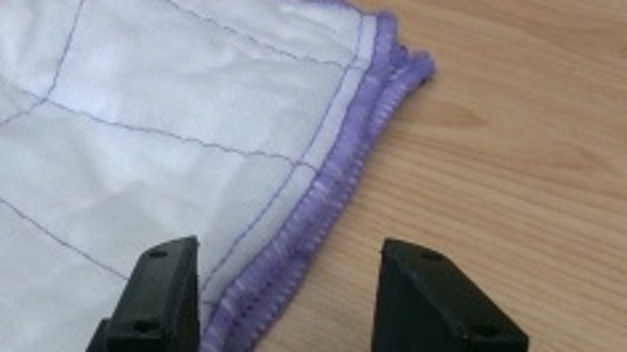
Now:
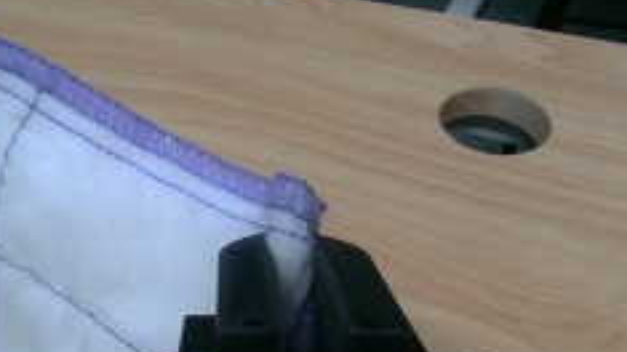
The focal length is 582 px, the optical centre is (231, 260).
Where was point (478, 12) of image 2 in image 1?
out of view
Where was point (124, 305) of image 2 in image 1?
out of view
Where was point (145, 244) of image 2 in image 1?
out of view
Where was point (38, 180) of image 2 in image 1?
out of view
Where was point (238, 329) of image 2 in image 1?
on the gripper
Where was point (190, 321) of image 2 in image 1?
on the gripper
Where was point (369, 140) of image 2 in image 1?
out of view
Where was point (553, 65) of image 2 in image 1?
out of view
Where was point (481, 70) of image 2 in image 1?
out of view
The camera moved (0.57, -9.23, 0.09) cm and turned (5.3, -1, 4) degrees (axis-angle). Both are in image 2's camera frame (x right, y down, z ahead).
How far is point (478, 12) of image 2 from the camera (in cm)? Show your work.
In image 1: out of view, so can't triangulate
Depth: about 139.0 cm
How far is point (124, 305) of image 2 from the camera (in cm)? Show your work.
In image 1: out of view, so can't triangulate
Depth: about 10.2 cm
